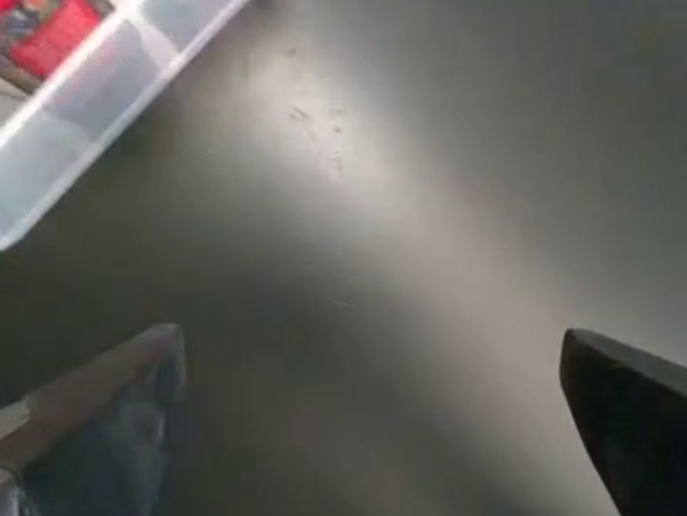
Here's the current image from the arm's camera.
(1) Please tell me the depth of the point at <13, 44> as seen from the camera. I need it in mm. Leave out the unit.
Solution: 158
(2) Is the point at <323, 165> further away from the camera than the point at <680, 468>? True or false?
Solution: True
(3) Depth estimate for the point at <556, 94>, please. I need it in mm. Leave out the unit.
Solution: 239
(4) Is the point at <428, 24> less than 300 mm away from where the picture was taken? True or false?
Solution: True
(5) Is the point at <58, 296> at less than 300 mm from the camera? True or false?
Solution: True
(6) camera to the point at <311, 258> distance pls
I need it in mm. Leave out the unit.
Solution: 230
